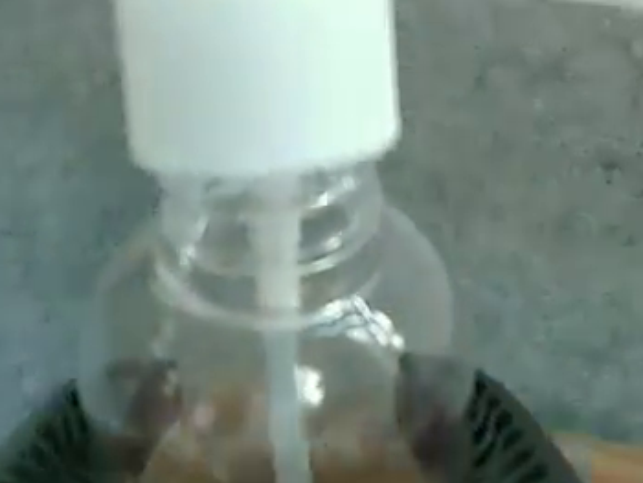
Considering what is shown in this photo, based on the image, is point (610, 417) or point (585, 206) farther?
point (585, 206)

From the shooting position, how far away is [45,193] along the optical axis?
0.709 ft

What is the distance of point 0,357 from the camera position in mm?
187

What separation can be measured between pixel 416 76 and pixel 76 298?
4.51 inches

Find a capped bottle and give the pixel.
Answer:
[282, 318]

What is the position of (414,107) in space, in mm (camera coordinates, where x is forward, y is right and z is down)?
(232, 26, -38)

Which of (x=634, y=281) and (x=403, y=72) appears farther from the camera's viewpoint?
(x=403, y=72)

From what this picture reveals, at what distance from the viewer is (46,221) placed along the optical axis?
211 mm

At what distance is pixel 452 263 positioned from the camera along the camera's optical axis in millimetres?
199

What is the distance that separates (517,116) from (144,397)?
161 millimetres

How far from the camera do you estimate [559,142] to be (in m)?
0.222

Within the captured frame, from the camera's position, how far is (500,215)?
8.16 inches

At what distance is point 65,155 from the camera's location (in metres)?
0.224

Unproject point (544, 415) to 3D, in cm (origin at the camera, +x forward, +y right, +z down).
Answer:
(17.4, 4.6, 3.6)

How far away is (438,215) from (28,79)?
12.8 cm

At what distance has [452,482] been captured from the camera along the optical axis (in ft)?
0.312

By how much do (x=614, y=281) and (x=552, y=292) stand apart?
0.015 m

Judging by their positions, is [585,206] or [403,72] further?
[403,72]

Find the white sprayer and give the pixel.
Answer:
[256, 41]
